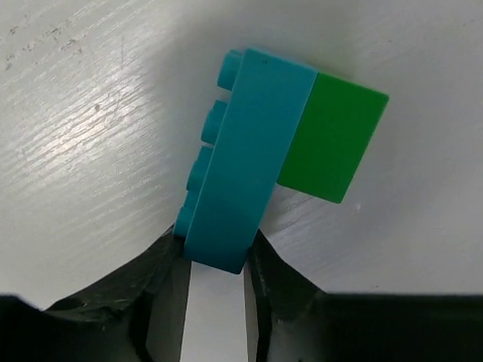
- After rotating the frame by 180°, which direction from the green lego near (333, 136), right or left, would you look to find the teal lego near (247, 156)?
A. right
B. left
- A. right
- Which way, right or left in the camera view, would the teal lego near (247, 156) need to slide to close the horizontal gap with the green lego near (333, 136)?
A. left
B. right
- B. right
